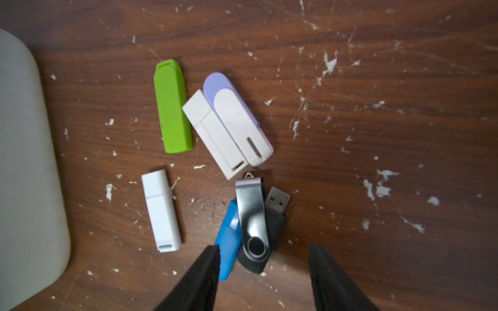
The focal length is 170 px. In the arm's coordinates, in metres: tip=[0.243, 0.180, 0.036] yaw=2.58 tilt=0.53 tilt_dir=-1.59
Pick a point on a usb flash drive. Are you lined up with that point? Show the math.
Usb flash drive: pixel (154, 180)
Spot straight below the gripper: (269, 247)
Error right in the picture ~ -0.089 m
Error up in the picture ~ 0.033 m
Picture right, in the arm's axes = (cos(yaw), sin(yaw)) = (cos(2.58), sin(2.58)) = (-0.846, 0.533)
Picture up, in the arm's axes = (-sin(yaw), cos(yaw)) = (-0.533, -0.846)
Move = error right * picture right + error up * picture up = -0.089 * (-0.846, 0.533) + 0.033 * (-0.533, -0.846) = (0.058, -0.075) m
Goal = tip + move = (0.243, 0.180) + (0.058, -0.075) = (0.301, 0.105) m
Distance to move = sqrt(0.058**2 + (-0.075)**2) = 0.095 m
Lined up (within 0.02 m)? 0.095 >= 0.02, so no
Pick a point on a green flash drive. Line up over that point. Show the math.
Green flash drive: pixel (168, 76)
Spot straight below the gripper: (269, 247)
Error right in the picture ~ -0.073 m
Error up in the picture ~ 0.103 m
Picture right, in the arm's axes = (cos(yaw), sin(yaw)) = (cos(2.58), sin(2.58)) = (-0.846, 0.533)
Picture up, in the arm's axes = (-sin(yaw), cos(yaw)) = (-0.533, -0.846)
Move = error right * picture right + error up * picture up = -0.073 * (-0.846, 0.533) + 0.103 * (-0.533, -0.846) = (0.007, -0.126) m
Goal = tip + move = (0.243, 0.180) + (0.007, -0.126) = (0.250, 0.054) m
Distance to move = sqrt(0.007**2 + (-0.126)**2) = 0.126 m
Lined up before moving (within 0.02 m)? 0.126 >= 0.02, so no
